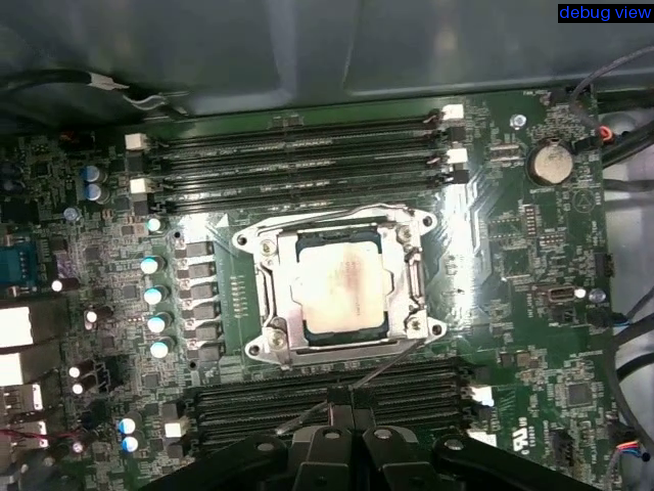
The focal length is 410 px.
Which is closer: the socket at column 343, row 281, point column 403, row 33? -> point column 403, row 33
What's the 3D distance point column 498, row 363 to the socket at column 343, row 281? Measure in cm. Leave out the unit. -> 9.5
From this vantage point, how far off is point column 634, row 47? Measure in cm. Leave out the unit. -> 17.2
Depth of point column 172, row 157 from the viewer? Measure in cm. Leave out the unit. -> 19.8
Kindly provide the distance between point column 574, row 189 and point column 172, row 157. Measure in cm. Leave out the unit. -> 20.8
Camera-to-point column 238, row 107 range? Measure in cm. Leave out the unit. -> 20.0
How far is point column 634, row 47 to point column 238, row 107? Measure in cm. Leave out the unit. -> 18.0
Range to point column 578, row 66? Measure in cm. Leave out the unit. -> 18.9
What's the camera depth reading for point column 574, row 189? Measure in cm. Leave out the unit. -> 21.2
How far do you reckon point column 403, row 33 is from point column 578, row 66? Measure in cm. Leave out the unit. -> 10.4
